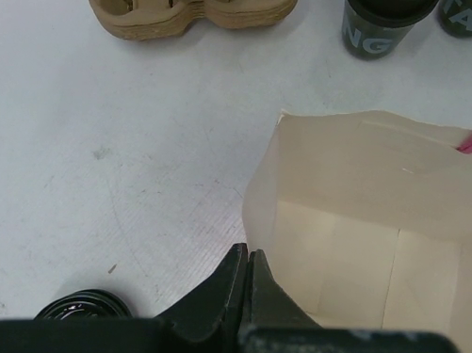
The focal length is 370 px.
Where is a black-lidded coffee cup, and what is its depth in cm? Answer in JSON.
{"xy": [382, 11], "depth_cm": 32.5}
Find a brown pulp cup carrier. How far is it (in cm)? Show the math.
Pixel: (146, 7)
Endpoints: (94, 11), (290, 11)
Span in pixels = 290 − 94 = 196 px
True span ≈ 19.6 cm
Depth = focal length × true span / span in pixels = 370 × 19.6 / 196 = 37.0 cm
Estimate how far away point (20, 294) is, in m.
0.40
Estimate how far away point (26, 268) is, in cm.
39.8
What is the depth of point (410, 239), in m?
0.39
